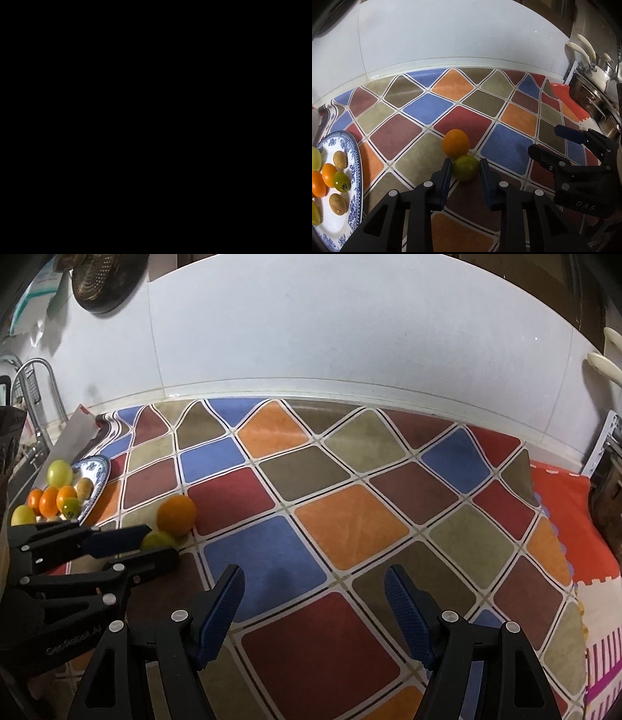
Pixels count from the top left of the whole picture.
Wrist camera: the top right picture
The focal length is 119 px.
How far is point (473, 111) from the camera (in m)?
0.203
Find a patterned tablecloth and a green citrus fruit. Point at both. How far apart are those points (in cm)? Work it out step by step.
Patterned tablecloth: pixel (428, 108), depth ≈ 19.9 cm
Green citrus fruit: pixel (465, 170), depth ≈ 11.3 cm
Offset across the image ≈ 10.2 cm
Depth offset = 19.9 - 11.3 = 8.6 cm
Distance = √(offset across the image² + depth offset²) = √(10.2² + 8.6²) = 13.3 cm
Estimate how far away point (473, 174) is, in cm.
11.5
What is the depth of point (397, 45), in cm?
16.8
